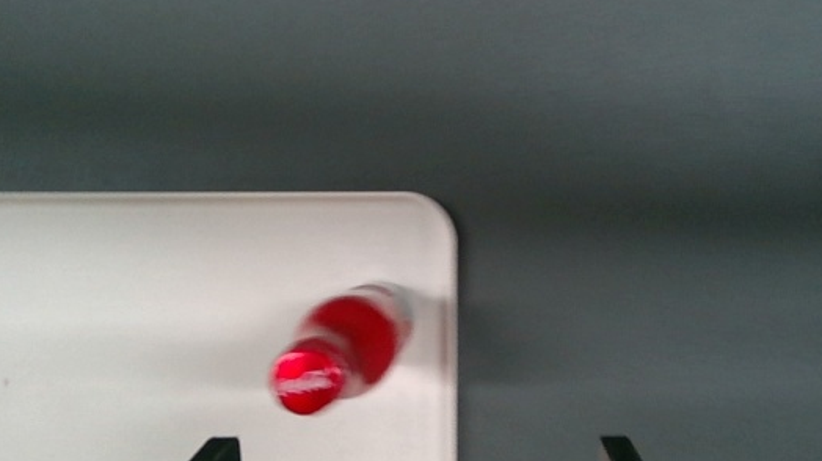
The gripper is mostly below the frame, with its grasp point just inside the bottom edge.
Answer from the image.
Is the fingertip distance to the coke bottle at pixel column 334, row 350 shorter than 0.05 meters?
No
